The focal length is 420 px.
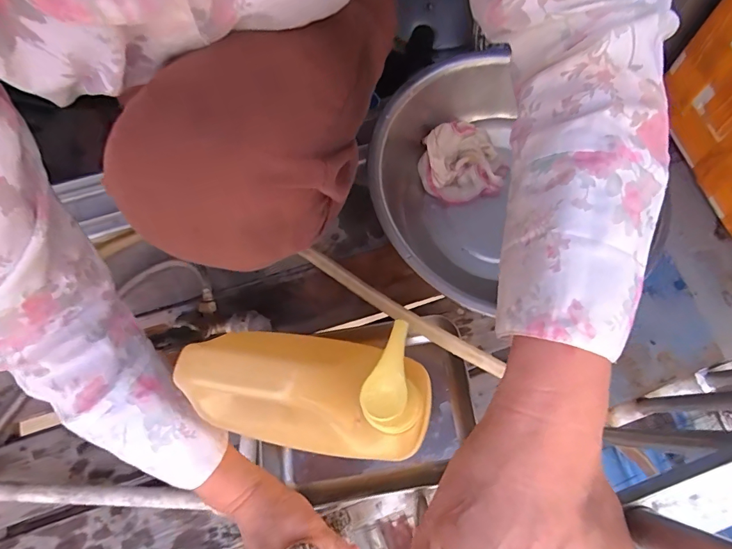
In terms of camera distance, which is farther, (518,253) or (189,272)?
(189,272)

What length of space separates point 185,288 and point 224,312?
3.00 inches

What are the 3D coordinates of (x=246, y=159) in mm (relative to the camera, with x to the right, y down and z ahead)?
(-61, -60, 224)

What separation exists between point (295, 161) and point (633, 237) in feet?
0.592

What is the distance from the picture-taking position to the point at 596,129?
19.8cm

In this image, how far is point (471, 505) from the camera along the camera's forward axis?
170mm

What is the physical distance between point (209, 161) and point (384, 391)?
0.156 m

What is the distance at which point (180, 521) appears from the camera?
52.7cm

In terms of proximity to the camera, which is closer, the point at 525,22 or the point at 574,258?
the point at 574,258

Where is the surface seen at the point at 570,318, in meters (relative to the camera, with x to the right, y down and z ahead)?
(0.092, 0.020, 0.177)

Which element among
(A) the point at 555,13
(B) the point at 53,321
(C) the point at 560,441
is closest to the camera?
(C) the point at 560,441

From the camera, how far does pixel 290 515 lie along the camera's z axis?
1.243 feet

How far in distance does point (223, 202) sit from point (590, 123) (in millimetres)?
192

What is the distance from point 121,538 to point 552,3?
673 millimetres

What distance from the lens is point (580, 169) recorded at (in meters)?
0.193

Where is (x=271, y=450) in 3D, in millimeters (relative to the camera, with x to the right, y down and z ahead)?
(-110, 210, 515)

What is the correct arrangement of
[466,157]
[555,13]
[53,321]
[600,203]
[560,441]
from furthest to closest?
[466,157] → [53,321] → [555,13] → [600,203] → [560,441]

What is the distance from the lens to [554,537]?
162 mm

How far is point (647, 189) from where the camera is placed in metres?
0.198

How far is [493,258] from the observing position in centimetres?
56.4

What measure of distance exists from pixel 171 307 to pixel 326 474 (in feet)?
1.020

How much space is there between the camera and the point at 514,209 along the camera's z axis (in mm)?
242

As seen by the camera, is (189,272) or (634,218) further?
(189,272)
